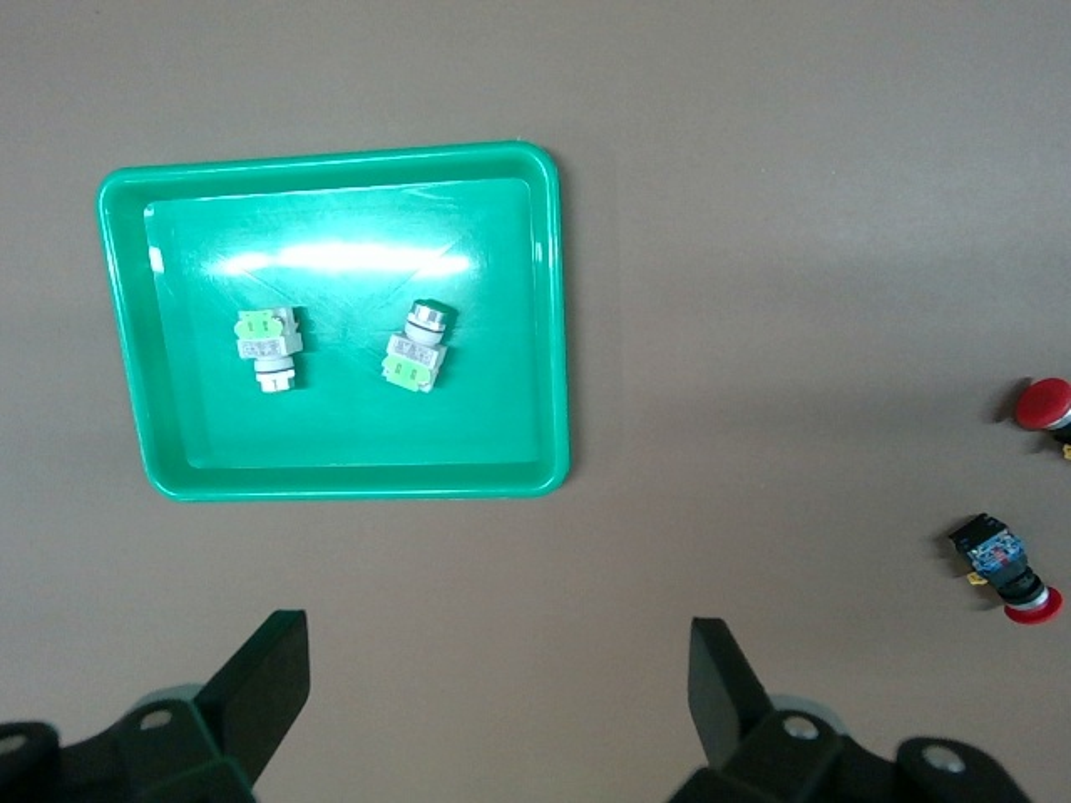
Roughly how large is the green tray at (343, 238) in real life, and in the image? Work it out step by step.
True size ≈ 33.5 cm
Opposite edges: (119, 334), (562, 317)
Size in pixels = √((562 − 119)² + (334 − 317)²) = 443 px
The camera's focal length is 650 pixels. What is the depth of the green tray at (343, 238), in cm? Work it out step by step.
Depth = focal length × true size / size in pixels = 650 × 33.5 / 443 = 49.2 cm
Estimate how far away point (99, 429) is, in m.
0.53
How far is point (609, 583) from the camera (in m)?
0.53
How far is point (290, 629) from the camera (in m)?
0.14
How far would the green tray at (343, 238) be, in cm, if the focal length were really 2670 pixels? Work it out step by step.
Depth = focal length × true size / size in pixels = 2670 × 33.5 / 443 = 201.9 cm
